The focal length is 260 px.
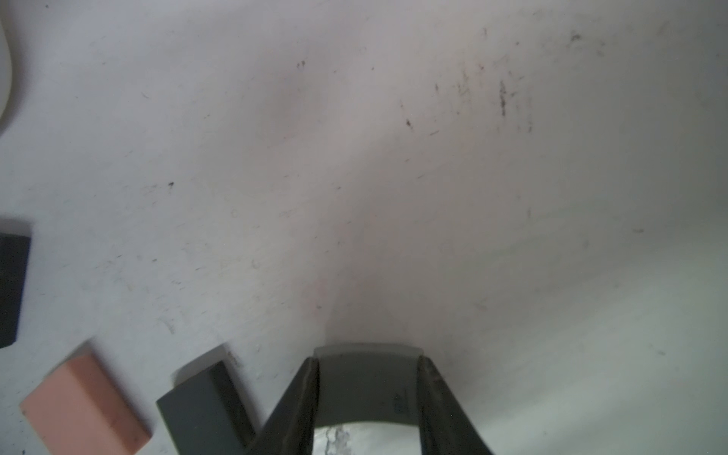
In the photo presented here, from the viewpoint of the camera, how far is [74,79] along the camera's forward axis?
0.377 feet

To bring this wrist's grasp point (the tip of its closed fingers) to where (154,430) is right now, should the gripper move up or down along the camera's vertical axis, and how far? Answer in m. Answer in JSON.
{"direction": "down", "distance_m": 0.031}

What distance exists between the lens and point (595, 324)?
10.5 centimetres

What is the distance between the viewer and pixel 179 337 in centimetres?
10.9

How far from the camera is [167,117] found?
0.113m

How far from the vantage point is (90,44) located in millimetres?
116

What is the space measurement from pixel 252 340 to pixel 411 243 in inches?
3.07

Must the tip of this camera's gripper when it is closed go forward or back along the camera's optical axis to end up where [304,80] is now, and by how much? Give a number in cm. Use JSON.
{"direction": "forward", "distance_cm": 1.7}

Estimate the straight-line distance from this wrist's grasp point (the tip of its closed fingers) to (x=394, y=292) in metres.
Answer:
0.030

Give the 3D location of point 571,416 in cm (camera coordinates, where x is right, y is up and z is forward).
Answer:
(8.4, -7.3, 10.3)

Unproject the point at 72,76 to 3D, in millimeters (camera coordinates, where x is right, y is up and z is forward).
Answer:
(-132, 63, 115)

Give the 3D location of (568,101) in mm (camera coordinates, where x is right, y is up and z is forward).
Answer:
(87, 50, 109)

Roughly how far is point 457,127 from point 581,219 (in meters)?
0.063

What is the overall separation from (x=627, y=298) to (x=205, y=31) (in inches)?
8.30

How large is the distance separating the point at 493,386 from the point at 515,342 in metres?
0.019

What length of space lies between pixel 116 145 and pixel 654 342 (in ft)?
0.789

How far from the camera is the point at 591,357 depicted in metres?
0.104

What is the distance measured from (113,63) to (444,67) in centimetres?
14.9

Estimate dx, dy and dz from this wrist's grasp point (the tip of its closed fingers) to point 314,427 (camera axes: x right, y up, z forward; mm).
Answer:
(-20, -20, 1)

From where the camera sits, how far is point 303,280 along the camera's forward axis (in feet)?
0.358

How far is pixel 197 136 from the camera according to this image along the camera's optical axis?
11.2 centimetres

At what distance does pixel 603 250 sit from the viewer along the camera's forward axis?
0.106 meters
